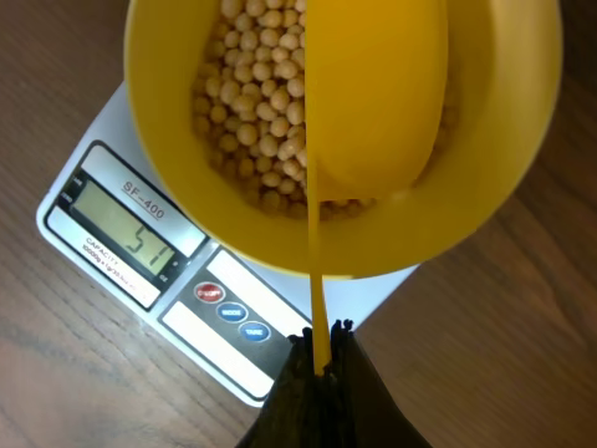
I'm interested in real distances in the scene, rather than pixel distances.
Query: Any idea how far the point at <164, 40> is from the point at <271, 55>? Tell me briefly.
Result: About 3.6 centimetres.
Query: How far does the point at <151, 426> lie from the point of view of this shot? Tell me briefly.
Result: I'd say 23.3 centimetres.
Query: distance camera the point at <133, 401>
Tell me briefly.
Result: About 23.1 centimetres.
Query: I'd like the distance from the camera to the point at <271, 55>. Tell me briefly.
Result: Looks like 14.1 centimetres.
